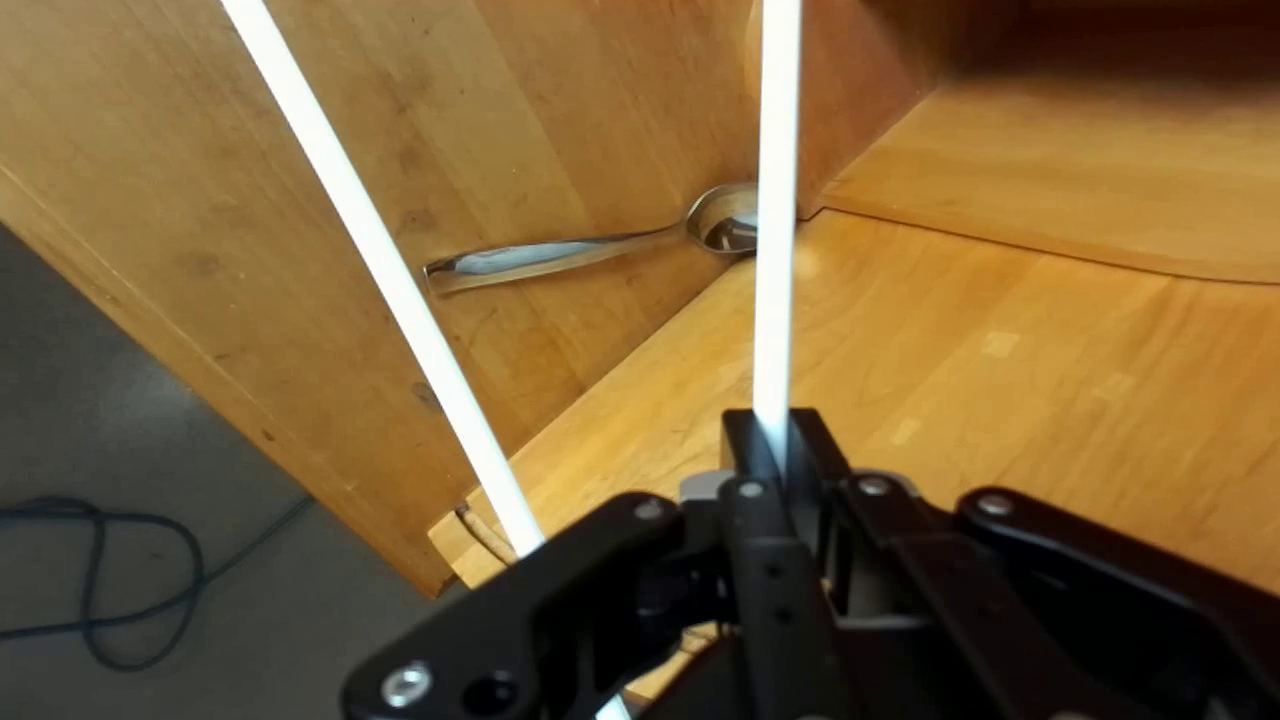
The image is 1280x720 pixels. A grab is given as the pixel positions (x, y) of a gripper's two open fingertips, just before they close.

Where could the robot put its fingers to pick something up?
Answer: [[582, 211], [589, 279]]

